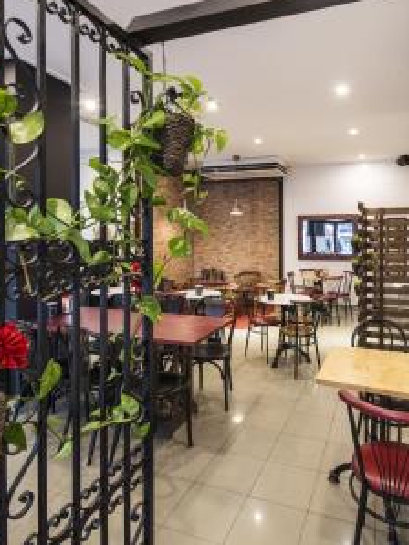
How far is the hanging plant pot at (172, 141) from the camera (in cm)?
123.2
